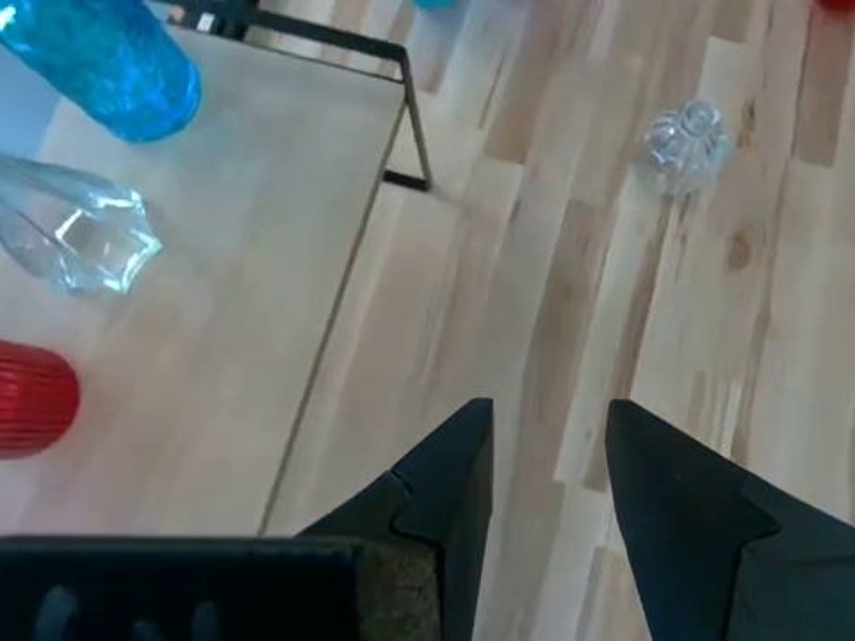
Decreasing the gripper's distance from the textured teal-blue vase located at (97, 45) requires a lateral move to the left.
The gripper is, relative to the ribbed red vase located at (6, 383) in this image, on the right.
